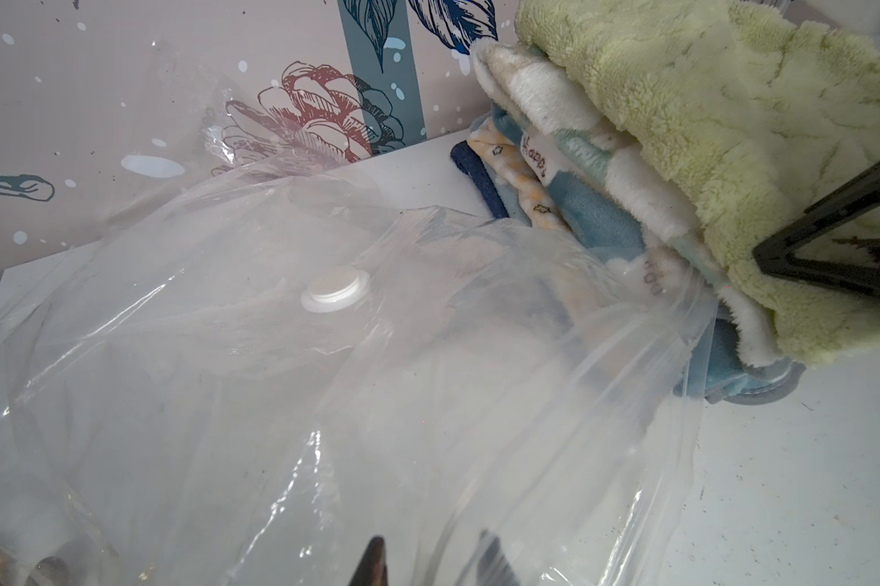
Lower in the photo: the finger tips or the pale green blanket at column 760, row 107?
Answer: the finger tips
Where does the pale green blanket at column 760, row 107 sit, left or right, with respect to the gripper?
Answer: right
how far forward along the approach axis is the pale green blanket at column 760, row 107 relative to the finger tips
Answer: 22.9 cm
